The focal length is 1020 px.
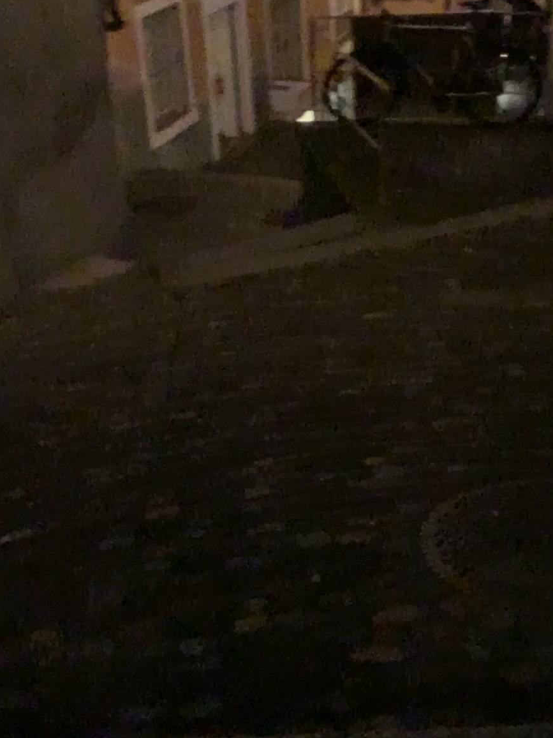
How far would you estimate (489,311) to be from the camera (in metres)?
4.61

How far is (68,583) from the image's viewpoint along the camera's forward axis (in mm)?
2593

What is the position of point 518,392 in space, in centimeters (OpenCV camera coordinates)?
(86, 8, 362)

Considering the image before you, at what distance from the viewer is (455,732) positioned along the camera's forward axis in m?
1.87

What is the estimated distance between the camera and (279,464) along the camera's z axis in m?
3.22

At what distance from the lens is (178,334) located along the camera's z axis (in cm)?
460

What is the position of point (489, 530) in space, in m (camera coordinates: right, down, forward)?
(0.56, 0.43, 2.70)

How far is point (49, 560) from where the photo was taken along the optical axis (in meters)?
2.71

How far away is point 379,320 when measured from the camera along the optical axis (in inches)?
182

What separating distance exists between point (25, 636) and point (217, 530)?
62 centimetres

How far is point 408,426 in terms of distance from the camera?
11.2 ft

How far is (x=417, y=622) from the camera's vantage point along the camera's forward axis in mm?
2306

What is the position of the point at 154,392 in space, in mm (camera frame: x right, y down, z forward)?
(-456, 86, 3904)
